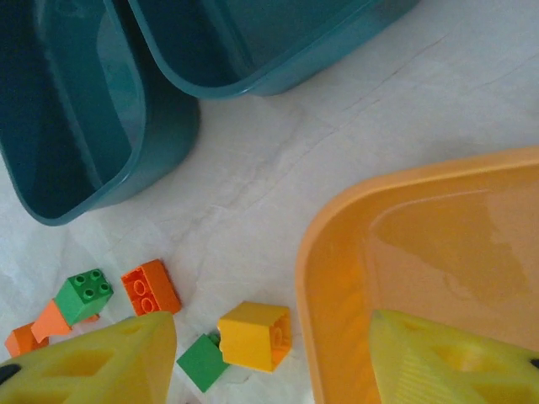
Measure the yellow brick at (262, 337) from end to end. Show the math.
Actual size ≈ 5.0 cm
Edges: (219, 332), (290, 341)
Size in the image = √((290 - 219)² + (341 - 332)²) = 72 px
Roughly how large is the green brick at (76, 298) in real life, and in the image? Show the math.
Actual size ≈ 5.1 cm
Edges: (58, 307), (109, 284)
Size in the image = √((109 - 58)² + (307 - 284)²) = 56 px
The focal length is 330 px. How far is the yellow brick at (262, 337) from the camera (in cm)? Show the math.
Distance = focal length · actual size / size in the image = 330 · 5.0 / 72 = 22.9 cm
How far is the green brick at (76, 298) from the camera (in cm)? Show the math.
Distance = focal length · actual size / size in the image = 330 · 5.1 / 56 = 30.1 cm
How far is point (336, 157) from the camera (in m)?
0.20
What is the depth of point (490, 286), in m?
0.17
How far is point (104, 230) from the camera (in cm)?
31.9
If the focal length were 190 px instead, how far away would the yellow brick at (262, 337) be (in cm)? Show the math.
Distance = focal length · actual size / size in the image = 190 · 5.0 / 72 = 13.2 cm
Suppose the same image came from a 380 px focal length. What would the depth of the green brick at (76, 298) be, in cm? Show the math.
Distance = focal length · actual size / size in the image = 380 · 5.1 / 56 = 34.6 cm
